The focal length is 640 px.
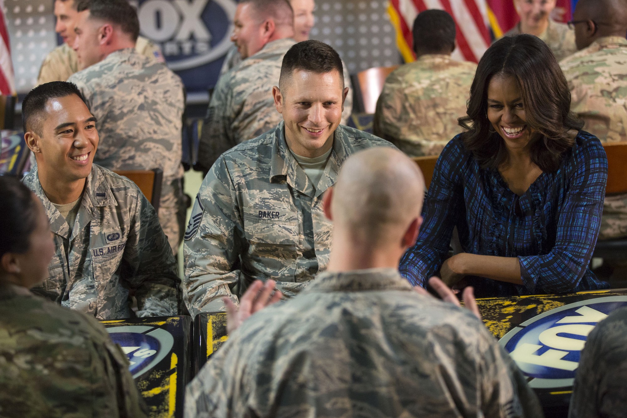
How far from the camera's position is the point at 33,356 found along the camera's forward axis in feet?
3.41

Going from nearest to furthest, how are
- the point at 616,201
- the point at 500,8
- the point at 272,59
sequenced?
the point at 616,201
the point at 272,59
the point at 500,8

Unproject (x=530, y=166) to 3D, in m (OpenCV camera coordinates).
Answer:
(0.67, -0.13, 1.98)

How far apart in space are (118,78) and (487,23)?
407 cm

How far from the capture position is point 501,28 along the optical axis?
6082 mm

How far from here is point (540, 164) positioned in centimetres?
193

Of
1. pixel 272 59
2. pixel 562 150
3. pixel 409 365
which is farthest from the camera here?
pixel 272 59

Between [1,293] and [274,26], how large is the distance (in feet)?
9.09

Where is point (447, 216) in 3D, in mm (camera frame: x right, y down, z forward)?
(431, 23, 2074)

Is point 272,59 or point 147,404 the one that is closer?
point 147,404

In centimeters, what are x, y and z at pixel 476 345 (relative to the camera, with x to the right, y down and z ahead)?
(24, 20, 97)

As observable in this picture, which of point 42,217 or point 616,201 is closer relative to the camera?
point 42,217

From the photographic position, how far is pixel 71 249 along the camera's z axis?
6.50 ft

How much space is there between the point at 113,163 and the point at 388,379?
2436 millimetres

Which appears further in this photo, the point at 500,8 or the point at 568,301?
the point at 500,8

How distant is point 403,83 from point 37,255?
2552 millimetres

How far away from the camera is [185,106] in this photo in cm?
348

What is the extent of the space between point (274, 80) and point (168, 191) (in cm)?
78

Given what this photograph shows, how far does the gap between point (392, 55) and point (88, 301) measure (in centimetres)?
540

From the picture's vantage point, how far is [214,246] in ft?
6.37

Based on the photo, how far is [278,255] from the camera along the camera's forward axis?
2008 millimetres

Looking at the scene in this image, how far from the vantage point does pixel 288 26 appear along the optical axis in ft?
11.9

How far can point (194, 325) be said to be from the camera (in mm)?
1519
